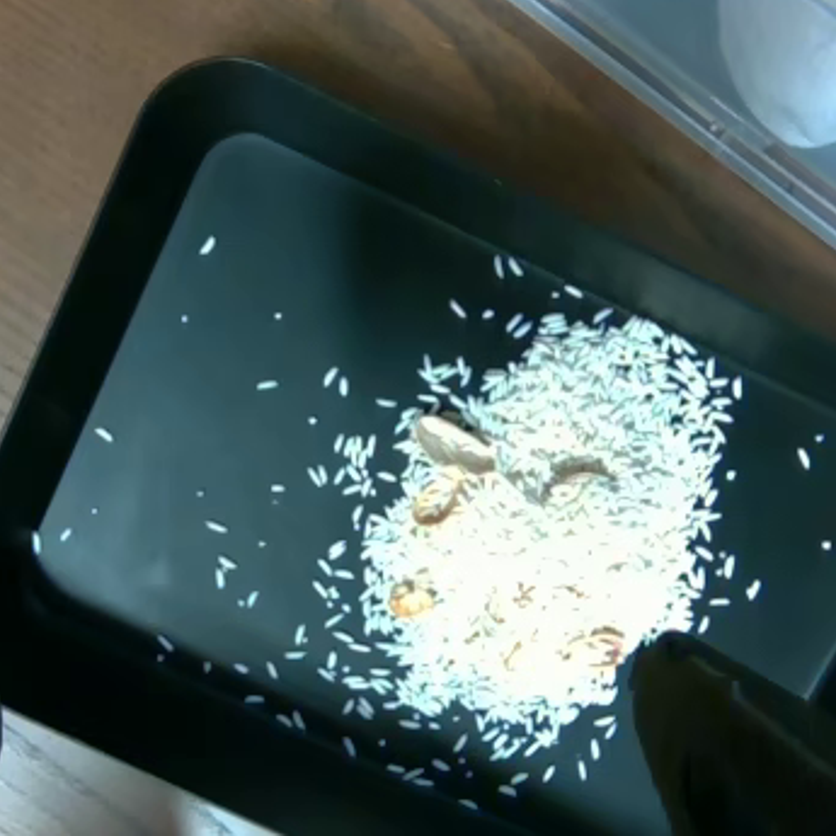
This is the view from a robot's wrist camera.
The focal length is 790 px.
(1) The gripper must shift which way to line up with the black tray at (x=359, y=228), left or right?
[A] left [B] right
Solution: B
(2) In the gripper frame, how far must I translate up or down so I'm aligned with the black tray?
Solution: 1.4 centimetres up
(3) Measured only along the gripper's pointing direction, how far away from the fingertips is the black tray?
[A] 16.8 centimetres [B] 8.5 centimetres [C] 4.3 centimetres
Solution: A
